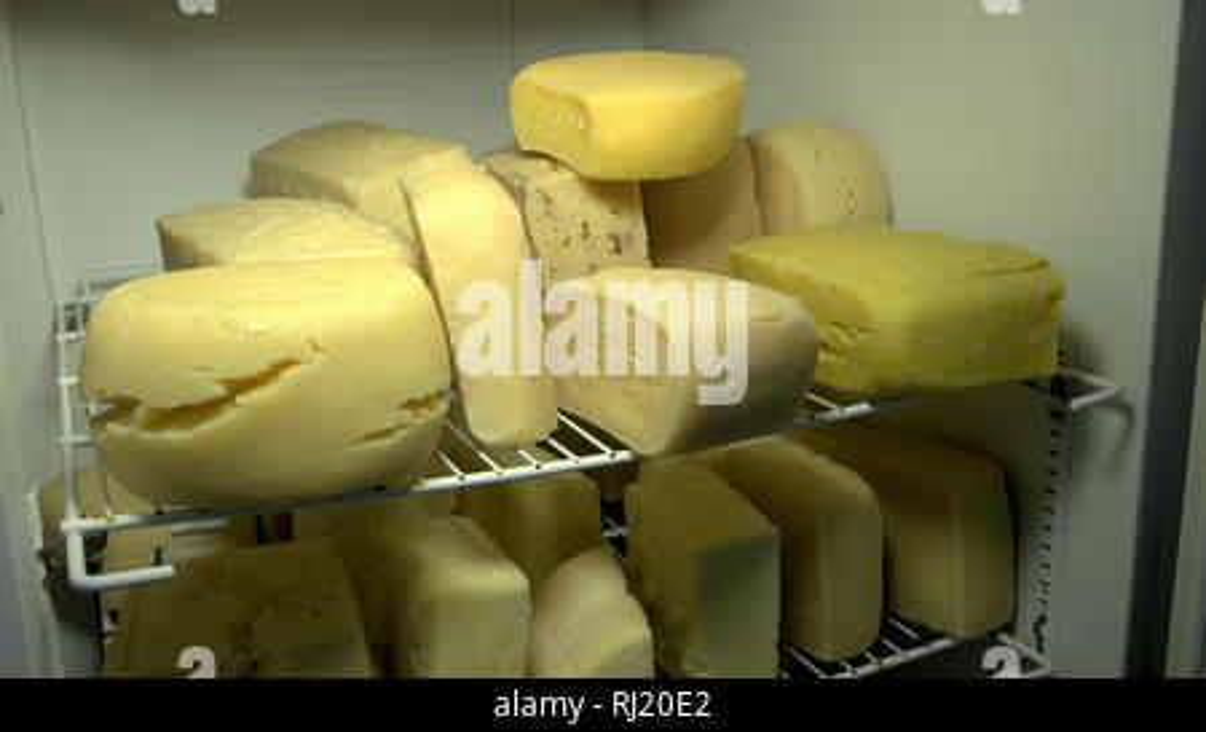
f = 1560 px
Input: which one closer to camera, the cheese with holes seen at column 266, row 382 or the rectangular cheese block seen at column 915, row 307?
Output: The cheese with holes
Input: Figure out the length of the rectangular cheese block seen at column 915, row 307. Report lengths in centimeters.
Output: 18.8 cm
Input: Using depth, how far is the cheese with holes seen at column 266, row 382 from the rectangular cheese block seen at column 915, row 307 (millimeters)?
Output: 361 mm
